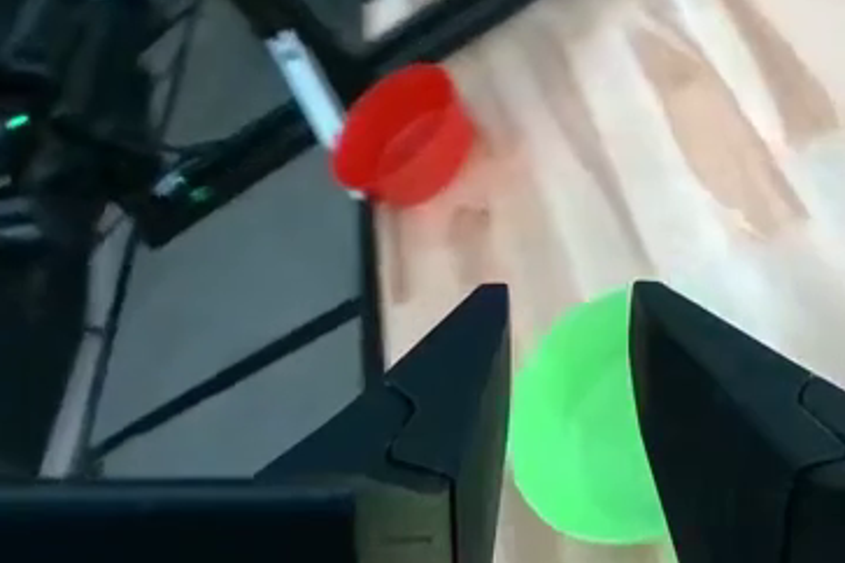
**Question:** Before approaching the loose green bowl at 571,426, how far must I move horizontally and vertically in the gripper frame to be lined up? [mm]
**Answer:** right by 20 mm, then down by 192 mm

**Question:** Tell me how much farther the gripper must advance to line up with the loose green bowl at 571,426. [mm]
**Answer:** 228 mm

